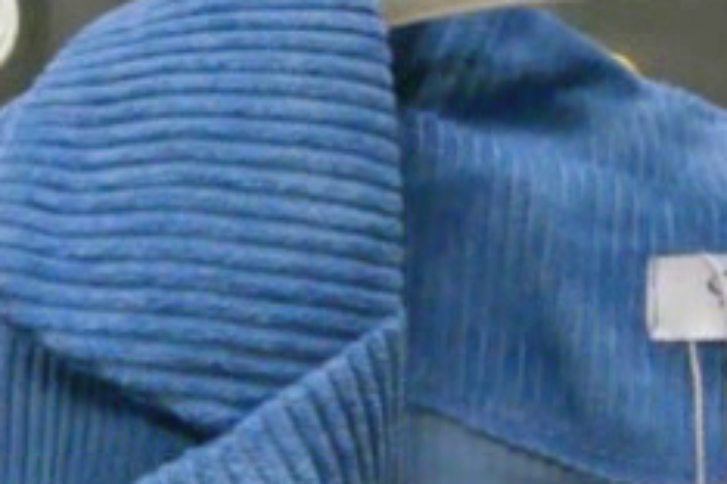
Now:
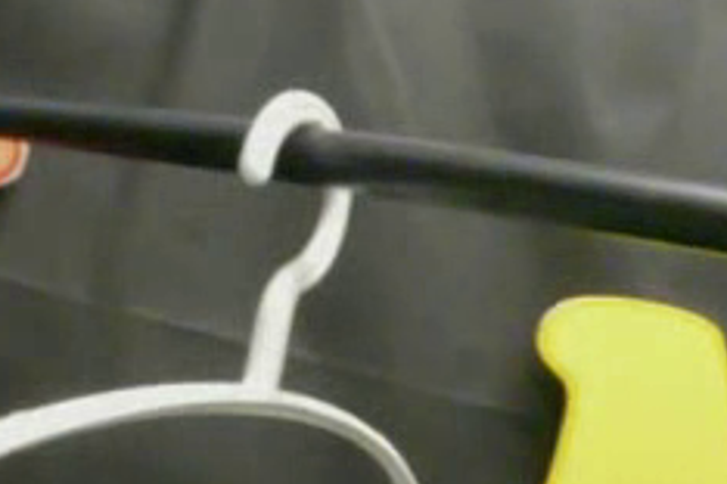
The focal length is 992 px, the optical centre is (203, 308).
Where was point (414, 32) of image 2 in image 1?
out of view
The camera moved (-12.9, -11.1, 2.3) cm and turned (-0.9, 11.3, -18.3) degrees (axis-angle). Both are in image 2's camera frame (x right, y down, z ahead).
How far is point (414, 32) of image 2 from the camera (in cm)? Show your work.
Same point in image 1: out of view, so can't triangulate
Depth by eye ~ 57.5 cm
